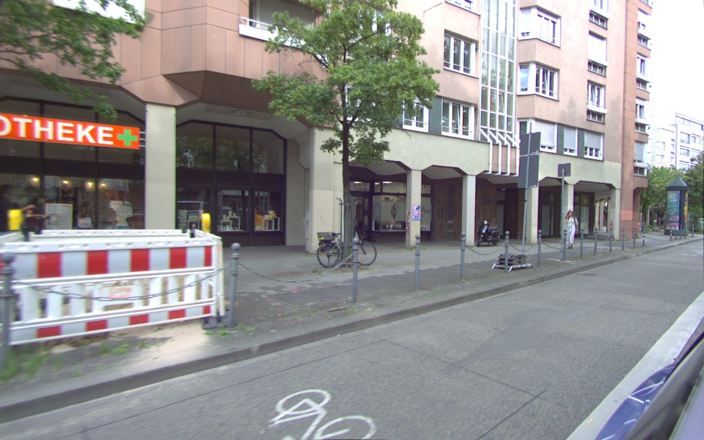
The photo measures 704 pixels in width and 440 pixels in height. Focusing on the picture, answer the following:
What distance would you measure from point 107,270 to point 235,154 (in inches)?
823

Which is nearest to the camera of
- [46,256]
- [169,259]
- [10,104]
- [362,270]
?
[46,256]

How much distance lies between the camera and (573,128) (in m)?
19.9

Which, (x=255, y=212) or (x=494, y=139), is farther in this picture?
(x=494, y=139)

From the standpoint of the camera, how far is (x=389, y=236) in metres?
17.4

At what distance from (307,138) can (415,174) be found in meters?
4.50

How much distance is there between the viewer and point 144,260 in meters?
4.15

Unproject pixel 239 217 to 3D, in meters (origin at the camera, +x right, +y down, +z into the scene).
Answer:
(-4.15, 0.06, 14.06)

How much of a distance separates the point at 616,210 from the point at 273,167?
20.7 metres

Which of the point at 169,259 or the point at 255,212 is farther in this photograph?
the point at 255,212

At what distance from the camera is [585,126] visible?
20221 mm

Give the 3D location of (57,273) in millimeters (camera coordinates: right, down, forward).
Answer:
(-2962, 571, 3721)

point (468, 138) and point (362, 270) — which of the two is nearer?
point (362, 270)

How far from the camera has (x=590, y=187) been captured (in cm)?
2386

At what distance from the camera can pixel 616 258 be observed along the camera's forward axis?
13.1 metres

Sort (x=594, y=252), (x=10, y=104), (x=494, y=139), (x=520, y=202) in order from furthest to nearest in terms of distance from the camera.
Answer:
(x=520, y=202) > (x=494, y=139) > (x=594, y=252) > (x=10, y=104)

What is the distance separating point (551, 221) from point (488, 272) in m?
17.2

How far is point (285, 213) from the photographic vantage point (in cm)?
1465

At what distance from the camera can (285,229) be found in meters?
14.7

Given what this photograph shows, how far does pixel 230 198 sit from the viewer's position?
14.1m

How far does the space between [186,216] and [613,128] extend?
23.8m

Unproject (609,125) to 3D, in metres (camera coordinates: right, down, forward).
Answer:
(15.35, -5.08, 21.34)

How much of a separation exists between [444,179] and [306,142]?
7939 millimetres
